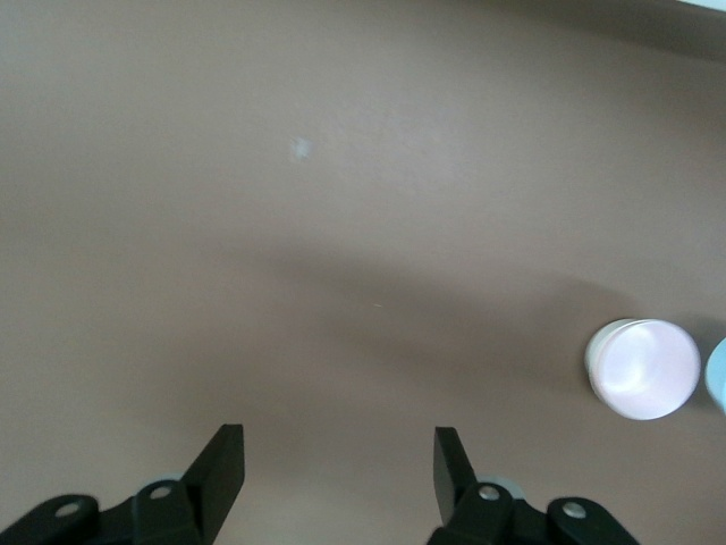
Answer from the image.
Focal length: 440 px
Question: The white bowl at (643, 362) width? I need it in mm. Answer in a sentence.
Answer: The real width of the white bowl at (643, 362) is roughly 129mm.

